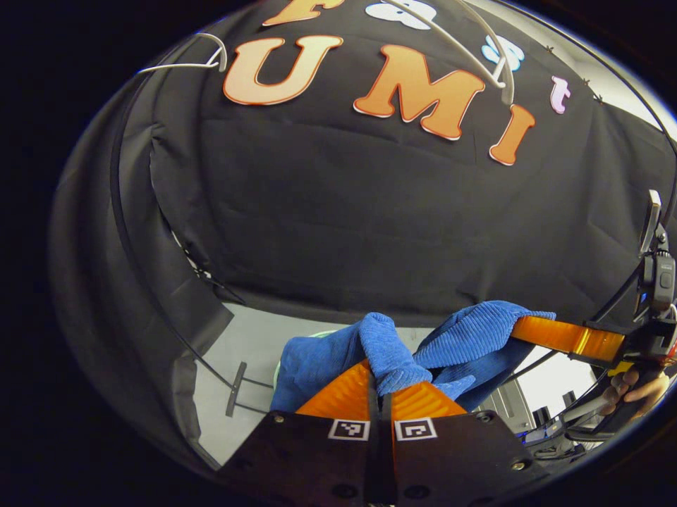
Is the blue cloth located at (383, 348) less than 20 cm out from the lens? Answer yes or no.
yes

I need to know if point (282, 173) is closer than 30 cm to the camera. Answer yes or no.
no

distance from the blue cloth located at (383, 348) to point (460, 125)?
69.6 cm

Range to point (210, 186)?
61.3 cm

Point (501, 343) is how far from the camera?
11.5 cm

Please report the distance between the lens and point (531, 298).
96.1 cm

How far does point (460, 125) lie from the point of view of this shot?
49.1 cm

